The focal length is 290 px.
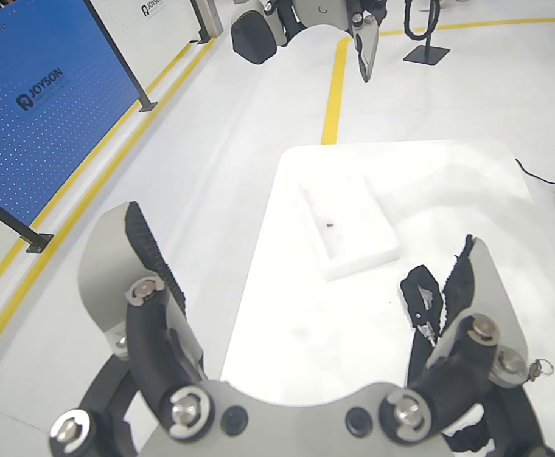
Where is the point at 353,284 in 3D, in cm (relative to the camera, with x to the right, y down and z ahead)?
(14.8, 10.9, 55.9)

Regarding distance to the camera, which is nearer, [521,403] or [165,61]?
[521,403]

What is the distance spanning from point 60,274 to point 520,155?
259.2 cm

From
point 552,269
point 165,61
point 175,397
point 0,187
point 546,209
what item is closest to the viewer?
point 175,397

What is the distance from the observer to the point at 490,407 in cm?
7.3

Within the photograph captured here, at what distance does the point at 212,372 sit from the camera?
1.134 metres

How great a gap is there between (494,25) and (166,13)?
3.132 meters

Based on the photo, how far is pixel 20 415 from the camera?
3.952ft

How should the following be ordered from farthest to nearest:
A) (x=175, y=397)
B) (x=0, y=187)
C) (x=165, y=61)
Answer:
(x=165, y=61), (x=0, y=187), (x=175, y=397)

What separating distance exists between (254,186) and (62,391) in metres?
1.278

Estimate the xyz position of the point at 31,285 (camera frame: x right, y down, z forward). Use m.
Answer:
(-1.374, 0.321, 1.669)

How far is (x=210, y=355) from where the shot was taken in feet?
3.862

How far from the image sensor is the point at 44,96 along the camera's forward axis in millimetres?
1869

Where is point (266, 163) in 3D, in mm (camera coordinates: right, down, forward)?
(-66, -403, 1817)

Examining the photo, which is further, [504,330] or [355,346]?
[355,346]

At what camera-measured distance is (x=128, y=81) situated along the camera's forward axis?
2.506 meters

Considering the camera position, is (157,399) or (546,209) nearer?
(157,399)

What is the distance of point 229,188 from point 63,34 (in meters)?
1.593

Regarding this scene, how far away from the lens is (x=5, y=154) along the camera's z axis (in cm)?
168.4

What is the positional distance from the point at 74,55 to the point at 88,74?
15.0 centimetres

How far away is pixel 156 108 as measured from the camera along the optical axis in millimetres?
2667

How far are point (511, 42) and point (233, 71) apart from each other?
2.424m

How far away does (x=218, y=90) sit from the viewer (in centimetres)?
261.5
